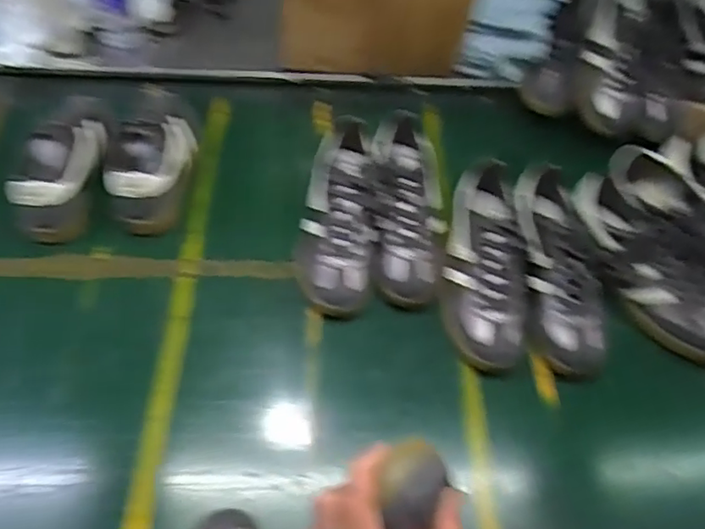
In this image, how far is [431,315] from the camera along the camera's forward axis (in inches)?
30.35

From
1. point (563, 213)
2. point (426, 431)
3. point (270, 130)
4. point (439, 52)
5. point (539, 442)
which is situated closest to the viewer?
point (426, 431)

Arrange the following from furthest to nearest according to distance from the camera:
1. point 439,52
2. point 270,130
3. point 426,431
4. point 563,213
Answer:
point 439,52 → point 270,130 → point 563,213 → point 426,431

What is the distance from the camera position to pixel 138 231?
81.5cm

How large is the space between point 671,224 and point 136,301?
27.78 inches

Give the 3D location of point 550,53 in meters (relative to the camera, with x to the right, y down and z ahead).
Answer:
(0.325, -0.346, 0.998)

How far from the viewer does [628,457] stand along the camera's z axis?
0.96 m

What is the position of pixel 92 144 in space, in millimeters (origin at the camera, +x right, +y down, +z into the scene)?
(-368, -170, 862)

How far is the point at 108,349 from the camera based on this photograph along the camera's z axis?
729mm

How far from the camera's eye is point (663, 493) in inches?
36.07

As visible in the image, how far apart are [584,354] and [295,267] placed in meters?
0.39

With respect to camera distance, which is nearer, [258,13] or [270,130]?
[270,130]

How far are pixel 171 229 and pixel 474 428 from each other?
0.49m

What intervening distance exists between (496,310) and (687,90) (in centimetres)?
54.6

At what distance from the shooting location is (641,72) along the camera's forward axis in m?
1.02

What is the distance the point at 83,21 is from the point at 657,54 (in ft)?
3.12

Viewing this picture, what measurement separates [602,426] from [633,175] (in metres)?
0.42

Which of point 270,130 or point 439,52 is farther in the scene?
point 439,52

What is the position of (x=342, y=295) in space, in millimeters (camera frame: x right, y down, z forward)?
(-12, 38, 744)

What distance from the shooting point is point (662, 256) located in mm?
757

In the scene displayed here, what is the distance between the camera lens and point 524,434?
3.763 feet

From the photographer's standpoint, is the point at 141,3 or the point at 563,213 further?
the point at 141,3

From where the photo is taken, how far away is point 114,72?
3.326 ft
